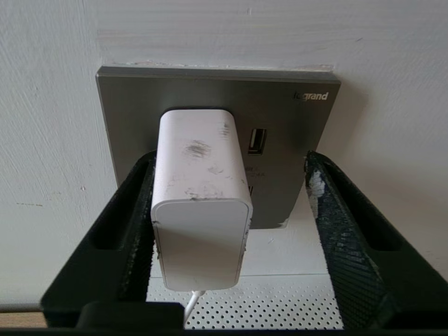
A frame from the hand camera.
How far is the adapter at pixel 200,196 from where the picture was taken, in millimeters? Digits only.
81
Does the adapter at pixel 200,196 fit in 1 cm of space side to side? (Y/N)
N.
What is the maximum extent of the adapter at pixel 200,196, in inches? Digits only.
2.6
